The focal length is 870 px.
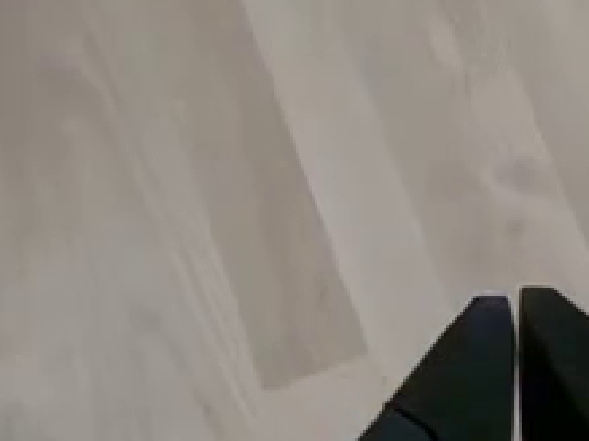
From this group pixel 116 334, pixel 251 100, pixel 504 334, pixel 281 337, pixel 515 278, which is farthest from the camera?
pixel 515 278

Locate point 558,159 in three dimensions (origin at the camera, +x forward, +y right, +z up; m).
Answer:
(0.442, 0.138, 0.031)

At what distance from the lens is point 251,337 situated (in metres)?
0.343

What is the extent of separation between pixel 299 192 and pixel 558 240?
0.140 meters

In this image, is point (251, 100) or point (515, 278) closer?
point (251, 100)

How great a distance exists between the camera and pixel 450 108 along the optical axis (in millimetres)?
422

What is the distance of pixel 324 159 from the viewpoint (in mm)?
382

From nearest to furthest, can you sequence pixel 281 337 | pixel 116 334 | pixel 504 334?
pixel 504 334, pixel 116 334, pixel 281 337

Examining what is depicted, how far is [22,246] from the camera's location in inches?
12.61

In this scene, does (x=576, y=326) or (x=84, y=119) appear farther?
(x=84, y=119)

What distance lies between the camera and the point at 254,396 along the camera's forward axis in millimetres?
336

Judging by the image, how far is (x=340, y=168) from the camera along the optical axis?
0.385 meters

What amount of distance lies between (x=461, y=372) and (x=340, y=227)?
296 millimetres

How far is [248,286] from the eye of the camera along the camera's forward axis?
34.9 centimetres

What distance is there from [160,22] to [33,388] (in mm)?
154

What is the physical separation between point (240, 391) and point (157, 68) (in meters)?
0.133

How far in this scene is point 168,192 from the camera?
34.8 cm

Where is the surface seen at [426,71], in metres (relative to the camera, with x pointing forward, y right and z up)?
(0.423, 0.065, 0.073)

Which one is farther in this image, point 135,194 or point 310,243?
point 310,243

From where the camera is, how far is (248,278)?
0.350 metres

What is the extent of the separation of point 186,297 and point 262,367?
0.127 ft

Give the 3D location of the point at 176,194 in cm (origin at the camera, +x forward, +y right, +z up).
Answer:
(34.9, -4.4, 1.0)

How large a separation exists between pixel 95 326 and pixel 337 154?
12.7 centimetres
